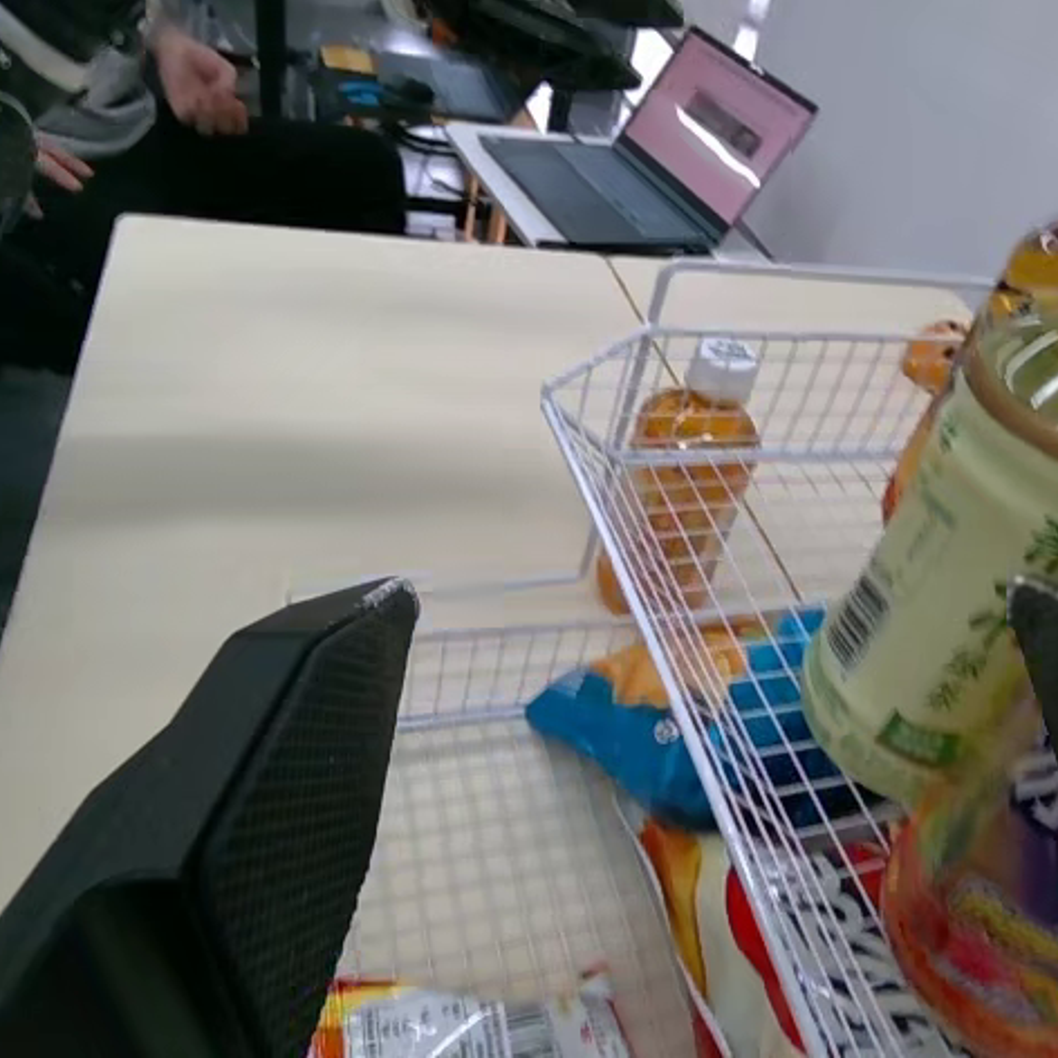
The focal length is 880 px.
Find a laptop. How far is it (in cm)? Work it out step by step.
Pixel: (664, 189)
Opposite edges: (550, 218), (793, 92)
Size in the image = √((793 - 550)² + (218 - 92)²) = 274 px
True size ≈ 37.7 cm
Depth = focal length · true size / size in the image = 880 · 37.7 / 274 = 121.1 cm
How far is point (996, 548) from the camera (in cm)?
19.4
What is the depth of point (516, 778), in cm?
38.6
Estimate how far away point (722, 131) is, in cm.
123.8
